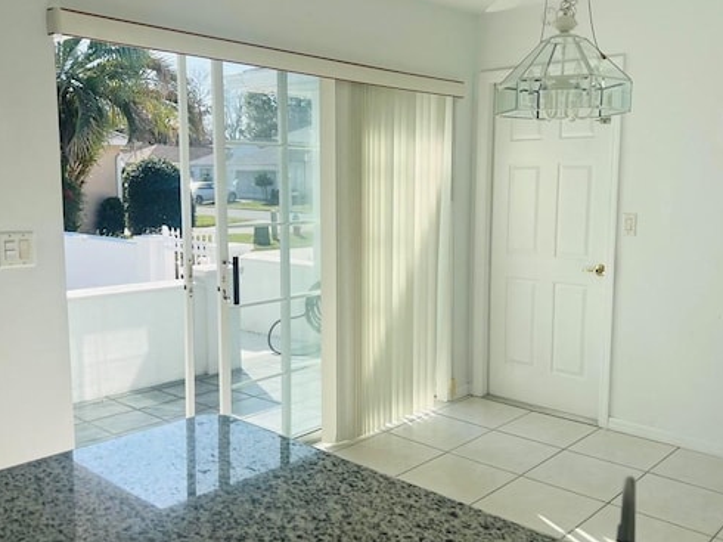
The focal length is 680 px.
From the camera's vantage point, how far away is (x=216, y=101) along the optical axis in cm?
309

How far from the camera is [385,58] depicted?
3647 millimetres

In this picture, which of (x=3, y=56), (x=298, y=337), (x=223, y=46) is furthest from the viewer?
(x=298, y=337)

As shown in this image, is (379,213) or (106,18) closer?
(106,18)

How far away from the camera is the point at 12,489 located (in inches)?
45.1

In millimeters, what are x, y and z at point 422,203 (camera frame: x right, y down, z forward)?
(361, -399, 3977)

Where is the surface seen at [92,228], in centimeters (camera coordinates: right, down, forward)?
(-258, -41, 662)

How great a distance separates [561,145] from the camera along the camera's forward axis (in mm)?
4001

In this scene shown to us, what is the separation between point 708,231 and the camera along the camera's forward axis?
11.2 feet

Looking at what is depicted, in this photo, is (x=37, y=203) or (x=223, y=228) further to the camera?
(x=223, y=228)

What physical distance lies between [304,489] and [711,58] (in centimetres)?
320

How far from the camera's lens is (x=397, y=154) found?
3755 mm

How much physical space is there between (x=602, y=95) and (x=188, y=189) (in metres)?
1.93

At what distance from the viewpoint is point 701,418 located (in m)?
3.53

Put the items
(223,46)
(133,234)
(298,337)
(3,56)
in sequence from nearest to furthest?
(3,56) < (223,46) < (298,337) < (133,234)

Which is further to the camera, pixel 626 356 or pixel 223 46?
pixel 626 356

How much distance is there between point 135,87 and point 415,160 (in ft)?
12.4

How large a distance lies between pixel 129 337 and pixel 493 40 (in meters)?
3.01

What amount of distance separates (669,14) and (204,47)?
93.1 inches

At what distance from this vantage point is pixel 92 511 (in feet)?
3.46

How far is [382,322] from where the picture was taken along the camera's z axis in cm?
378

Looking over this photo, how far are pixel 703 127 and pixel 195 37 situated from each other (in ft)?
8.17

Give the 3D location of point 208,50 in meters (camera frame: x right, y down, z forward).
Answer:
(-0.63, -0.91, 2.83)
